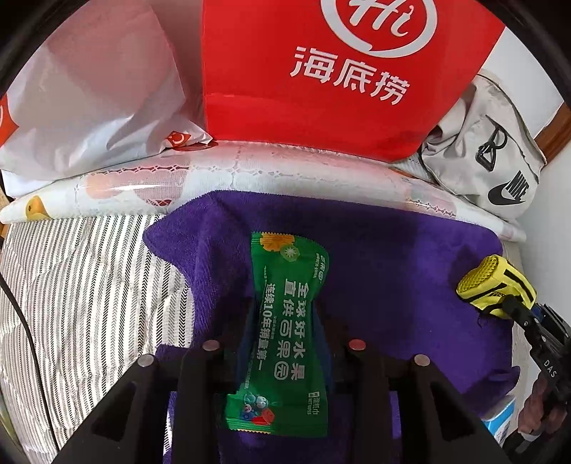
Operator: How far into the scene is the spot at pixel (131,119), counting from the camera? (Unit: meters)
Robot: 0.108 meters.
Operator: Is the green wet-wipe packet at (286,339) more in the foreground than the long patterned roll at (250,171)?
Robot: Yep.
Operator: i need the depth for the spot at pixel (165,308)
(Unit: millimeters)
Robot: 125 millimeters.
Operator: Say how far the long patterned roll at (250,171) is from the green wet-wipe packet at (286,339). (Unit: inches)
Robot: 4.0 inches.
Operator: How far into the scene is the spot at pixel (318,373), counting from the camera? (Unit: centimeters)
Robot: 9.9 centimeters.
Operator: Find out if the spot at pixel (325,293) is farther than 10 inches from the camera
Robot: Nope.
